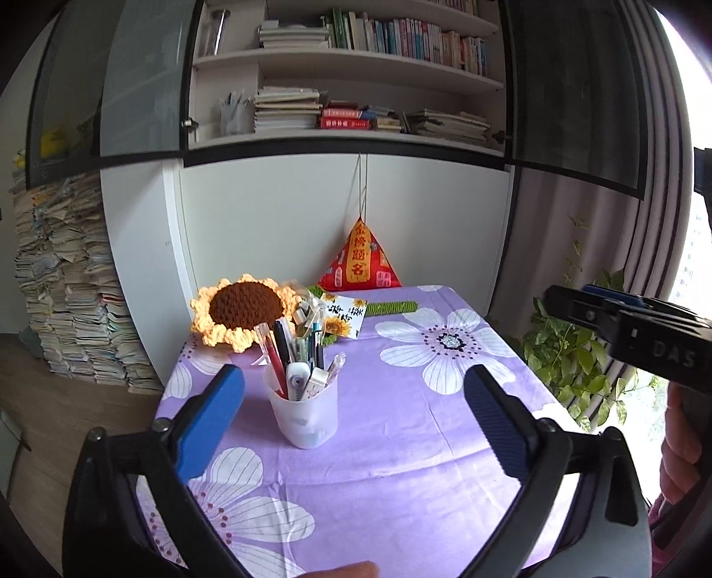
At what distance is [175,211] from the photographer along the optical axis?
60.1 cm

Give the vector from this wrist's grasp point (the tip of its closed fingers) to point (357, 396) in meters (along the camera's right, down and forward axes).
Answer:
(0.000, 0.111, 0.223)

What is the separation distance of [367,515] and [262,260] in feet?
2.258

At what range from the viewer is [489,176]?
778 millimetres

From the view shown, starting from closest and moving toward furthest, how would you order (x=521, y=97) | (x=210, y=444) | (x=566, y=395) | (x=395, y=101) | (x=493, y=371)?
(x=210, y=444)
(x=493, y=371)
(x=566, y=395)
(x=521, y=97)
(x=395, y=101)

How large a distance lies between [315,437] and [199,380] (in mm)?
216

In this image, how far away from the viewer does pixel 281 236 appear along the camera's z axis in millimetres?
730

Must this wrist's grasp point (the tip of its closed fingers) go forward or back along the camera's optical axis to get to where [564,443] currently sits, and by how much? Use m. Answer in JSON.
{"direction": "back", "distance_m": 0.077}

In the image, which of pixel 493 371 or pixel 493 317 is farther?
pixel 493 317

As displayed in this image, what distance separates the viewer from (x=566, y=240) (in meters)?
0.672

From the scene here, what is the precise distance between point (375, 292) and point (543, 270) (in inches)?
24.68

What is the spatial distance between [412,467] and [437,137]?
932 mm

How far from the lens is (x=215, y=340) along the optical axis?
1.226 feet

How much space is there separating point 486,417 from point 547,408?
0.346 m

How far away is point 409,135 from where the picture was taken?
69.0 cm

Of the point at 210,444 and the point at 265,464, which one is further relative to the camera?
the point at 265,464

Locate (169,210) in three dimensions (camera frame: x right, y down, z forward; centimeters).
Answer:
(-49.5, -21.1, 57.4)

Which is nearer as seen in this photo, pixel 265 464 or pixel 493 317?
pixel 265 464

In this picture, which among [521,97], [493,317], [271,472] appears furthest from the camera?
[493,317]

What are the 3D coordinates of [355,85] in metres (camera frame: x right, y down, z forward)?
(-0.007, -0.782, 0.829)

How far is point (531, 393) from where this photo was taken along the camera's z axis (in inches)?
13.35

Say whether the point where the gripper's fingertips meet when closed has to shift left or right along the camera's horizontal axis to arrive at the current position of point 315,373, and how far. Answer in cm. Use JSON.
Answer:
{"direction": "left", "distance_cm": 3.9}

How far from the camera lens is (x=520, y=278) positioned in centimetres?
90.0

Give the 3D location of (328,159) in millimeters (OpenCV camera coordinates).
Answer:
(-77, -347, 663)

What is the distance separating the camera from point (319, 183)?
68.9 centimetres

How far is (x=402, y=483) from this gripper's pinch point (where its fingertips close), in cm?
20.8

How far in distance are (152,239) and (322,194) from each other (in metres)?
0.494
